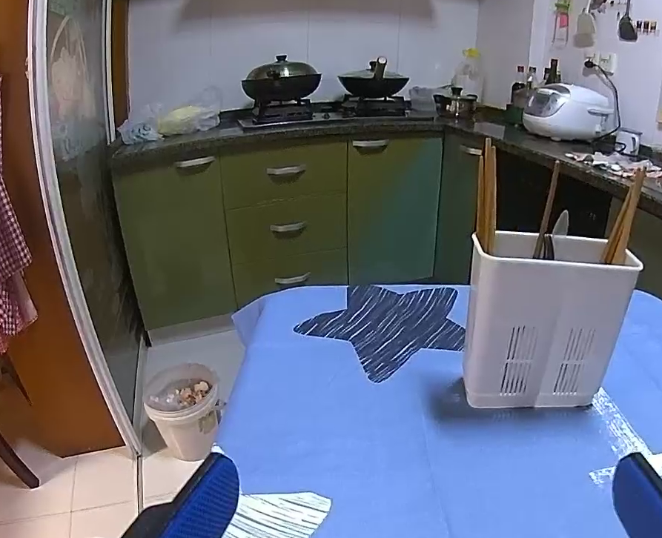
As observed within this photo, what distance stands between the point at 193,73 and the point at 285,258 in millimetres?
990

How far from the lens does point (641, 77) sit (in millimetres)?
1336

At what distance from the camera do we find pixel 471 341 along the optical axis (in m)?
0.386

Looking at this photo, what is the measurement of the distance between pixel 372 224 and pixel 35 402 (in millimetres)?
1435

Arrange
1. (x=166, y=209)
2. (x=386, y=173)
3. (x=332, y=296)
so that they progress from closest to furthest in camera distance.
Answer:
(x=332, y=296), (x=166, y=209), (x=386, y=173)

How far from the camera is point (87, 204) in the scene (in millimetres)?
1275

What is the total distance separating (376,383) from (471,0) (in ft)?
7.764

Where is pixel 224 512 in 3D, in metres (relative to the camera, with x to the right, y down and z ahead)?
(-0.029, 0.059, 0.101)

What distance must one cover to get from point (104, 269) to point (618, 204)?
5.026ft

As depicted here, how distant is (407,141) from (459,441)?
5.072ft

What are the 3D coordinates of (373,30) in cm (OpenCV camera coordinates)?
(15.6, -119.4, 204.8)

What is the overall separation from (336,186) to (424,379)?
1381mm

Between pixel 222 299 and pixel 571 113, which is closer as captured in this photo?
pixel 571 113

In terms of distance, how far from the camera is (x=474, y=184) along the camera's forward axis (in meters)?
1.623

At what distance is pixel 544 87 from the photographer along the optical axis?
148.3 cm

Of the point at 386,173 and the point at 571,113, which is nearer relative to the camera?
the point at 571,113

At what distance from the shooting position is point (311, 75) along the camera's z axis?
1.731m

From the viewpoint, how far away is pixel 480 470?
338 mm

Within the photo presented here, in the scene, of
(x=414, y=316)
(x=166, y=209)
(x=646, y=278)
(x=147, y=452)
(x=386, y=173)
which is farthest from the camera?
(x=386, y=173)

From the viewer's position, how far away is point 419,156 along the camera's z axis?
1.798 metres

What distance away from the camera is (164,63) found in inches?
73.28

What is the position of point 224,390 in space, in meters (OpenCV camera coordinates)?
(-0.392, 0.417, 1.563)

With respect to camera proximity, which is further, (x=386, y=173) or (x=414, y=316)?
(x=386, y=173)
